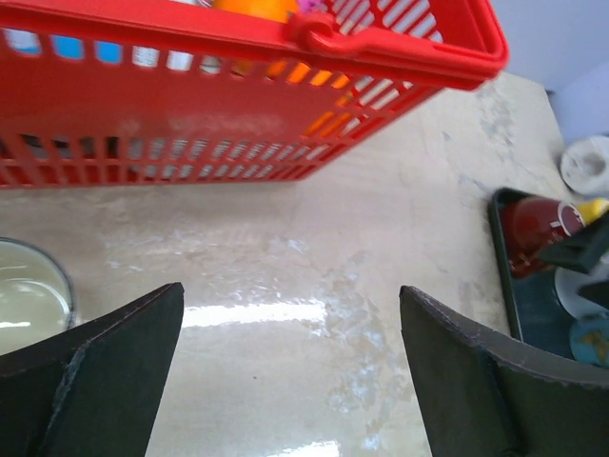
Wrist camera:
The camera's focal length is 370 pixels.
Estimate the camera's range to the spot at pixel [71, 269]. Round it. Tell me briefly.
Roughly 0.30m from the viewpoint.
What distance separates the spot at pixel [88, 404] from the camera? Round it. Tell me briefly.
Close to 0.08m.
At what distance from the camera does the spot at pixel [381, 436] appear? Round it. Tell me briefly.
Maybe 0.38m.
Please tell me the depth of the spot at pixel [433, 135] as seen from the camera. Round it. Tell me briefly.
0.56m, roughly.
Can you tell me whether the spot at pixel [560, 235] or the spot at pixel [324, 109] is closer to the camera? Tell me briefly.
Should be the spot at pixel [324, 109].
